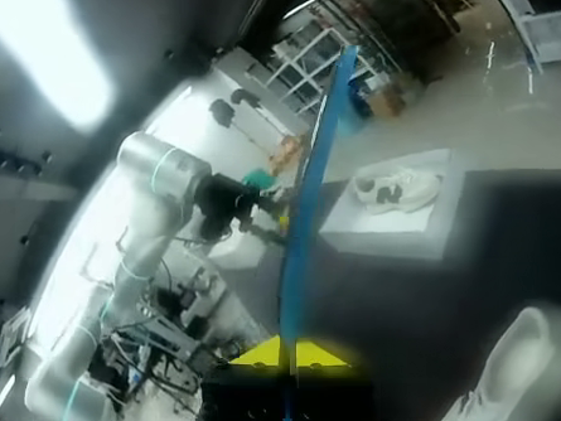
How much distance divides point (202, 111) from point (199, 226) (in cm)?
452.0

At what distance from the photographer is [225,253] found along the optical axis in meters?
1.34

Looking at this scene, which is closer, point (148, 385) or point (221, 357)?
point (221, 357)

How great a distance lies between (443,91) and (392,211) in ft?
9.34

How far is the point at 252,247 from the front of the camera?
130.4 cm

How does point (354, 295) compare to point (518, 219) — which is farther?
point (354, 295)

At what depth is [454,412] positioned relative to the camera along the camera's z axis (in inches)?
9.68

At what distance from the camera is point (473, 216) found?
504mm

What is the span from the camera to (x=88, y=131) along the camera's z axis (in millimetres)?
3425

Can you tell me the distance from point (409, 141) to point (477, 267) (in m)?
2.41

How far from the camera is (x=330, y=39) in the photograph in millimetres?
3328

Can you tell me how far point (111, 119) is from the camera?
12.020 feet

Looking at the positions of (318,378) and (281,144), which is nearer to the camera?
(318,378)

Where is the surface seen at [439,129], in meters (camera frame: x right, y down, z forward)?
(1.522, -0.837, 2.181)

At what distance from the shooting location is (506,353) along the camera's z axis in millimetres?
225

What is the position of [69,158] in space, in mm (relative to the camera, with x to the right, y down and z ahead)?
(-3409, -961, 3273)

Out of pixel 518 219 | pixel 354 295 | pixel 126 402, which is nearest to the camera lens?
pixel 518 219

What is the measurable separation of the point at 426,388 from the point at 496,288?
8.91 inches

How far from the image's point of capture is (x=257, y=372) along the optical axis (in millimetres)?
75

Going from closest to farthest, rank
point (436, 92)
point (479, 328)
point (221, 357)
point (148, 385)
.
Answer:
1. point (479, 328)
2. point (221, 357)
3. point (148, 385)
4. point (436, 92)

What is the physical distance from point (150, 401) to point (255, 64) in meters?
6.26

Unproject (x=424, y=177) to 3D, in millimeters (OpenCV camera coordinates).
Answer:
(386, -99, 644)

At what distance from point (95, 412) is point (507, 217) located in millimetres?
912
